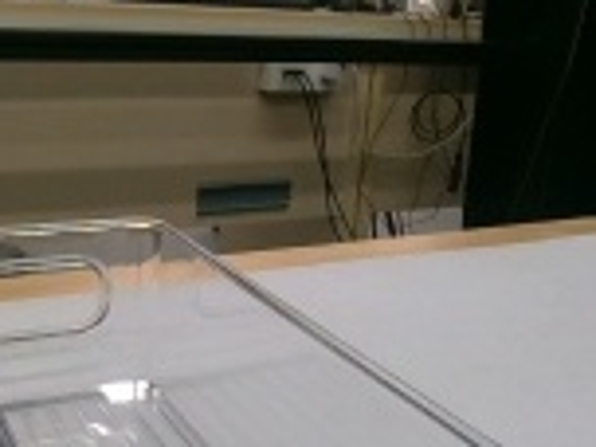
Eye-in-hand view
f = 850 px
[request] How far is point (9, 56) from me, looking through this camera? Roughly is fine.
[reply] around 110 centimetres
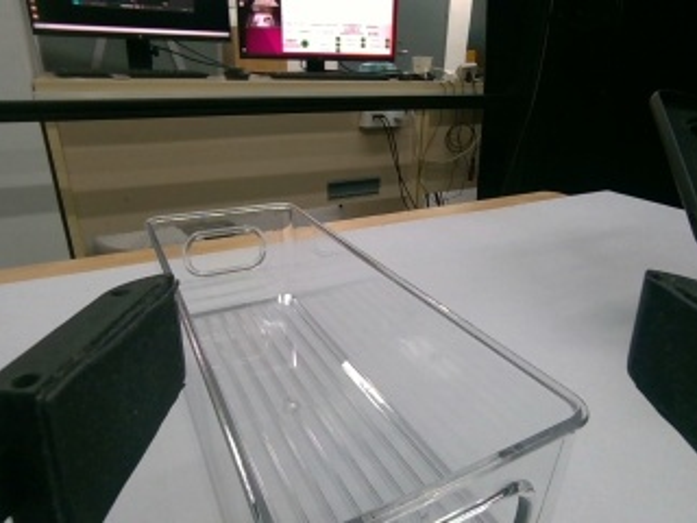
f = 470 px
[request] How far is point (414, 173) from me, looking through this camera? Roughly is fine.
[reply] around 181 centimetres
